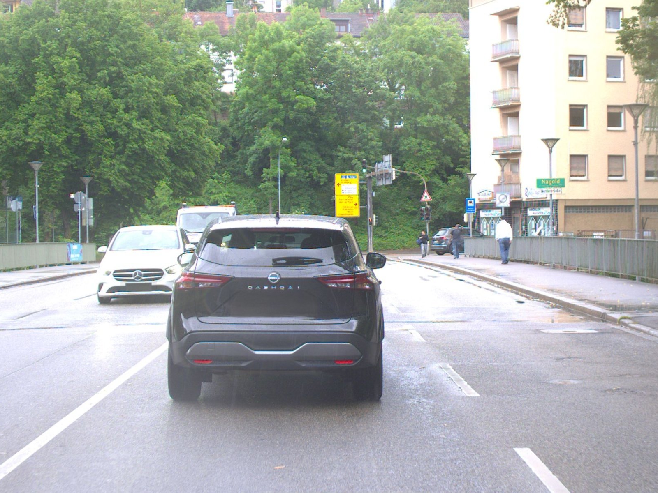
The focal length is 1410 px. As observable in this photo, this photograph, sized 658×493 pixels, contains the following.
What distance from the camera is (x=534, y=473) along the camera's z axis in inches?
340

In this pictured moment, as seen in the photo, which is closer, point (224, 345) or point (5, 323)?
point (224, 345)

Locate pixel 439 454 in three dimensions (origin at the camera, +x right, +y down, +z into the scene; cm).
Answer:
(74, 139, 947)

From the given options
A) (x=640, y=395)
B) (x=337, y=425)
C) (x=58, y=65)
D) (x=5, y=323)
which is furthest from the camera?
(x=58, y=65)

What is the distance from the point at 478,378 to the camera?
45.8 feet

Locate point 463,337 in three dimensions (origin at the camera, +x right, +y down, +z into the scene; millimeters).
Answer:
(1834, 1231, 19217)

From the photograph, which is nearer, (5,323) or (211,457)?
(211,457)

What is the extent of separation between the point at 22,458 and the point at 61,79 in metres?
69.8

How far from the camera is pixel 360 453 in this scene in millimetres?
9393

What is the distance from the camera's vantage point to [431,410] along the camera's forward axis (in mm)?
11705

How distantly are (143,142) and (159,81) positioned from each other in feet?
11.5

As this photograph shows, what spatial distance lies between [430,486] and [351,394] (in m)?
2.82

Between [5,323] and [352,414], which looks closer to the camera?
[352,414]

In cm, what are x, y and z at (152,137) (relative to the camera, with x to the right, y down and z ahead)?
(-995, -609, 7935)

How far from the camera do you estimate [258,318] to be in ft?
36.3

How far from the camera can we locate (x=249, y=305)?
425 inches

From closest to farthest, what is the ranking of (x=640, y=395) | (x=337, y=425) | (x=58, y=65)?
(x=337, y=425) → (x=640, y=395) → (x=58, y=65)

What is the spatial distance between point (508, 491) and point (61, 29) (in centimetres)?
7469

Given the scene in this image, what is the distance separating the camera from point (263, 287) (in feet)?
36.4

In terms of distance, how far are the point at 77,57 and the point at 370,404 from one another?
231 ft

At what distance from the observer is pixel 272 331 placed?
433 inches

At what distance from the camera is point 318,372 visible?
1105 cm

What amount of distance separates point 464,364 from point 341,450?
6.34 m
